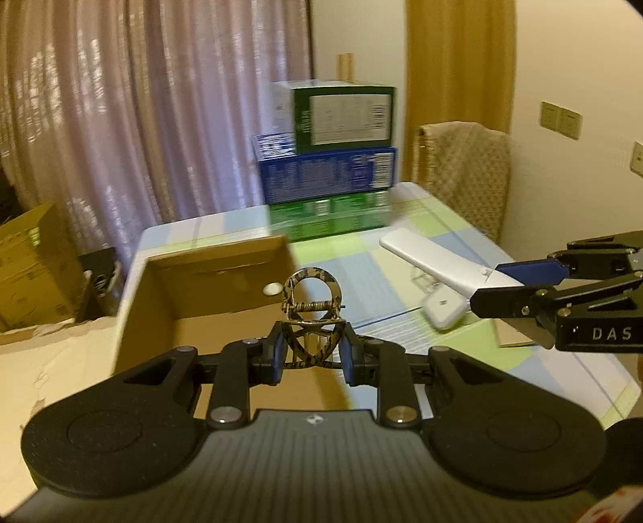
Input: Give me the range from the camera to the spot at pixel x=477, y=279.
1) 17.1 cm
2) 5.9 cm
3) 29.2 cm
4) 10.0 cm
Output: 1) 17.1 cm
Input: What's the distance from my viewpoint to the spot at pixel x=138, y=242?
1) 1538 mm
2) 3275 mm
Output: 1) 1538 mm
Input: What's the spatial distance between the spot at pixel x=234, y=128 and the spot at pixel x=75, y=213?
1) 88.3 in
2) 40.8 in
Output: 2) 40.8 in
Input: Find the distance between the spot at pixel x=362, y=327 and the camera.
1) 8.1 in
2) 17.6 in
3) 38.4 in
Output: 2) 17.6 in
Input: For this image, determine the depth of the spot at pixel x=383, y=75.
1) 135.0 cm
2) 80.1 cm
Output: 2) 80.1 cm
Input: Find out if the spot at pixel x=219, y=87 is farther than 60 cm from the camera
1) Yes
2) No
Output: 1) Yes
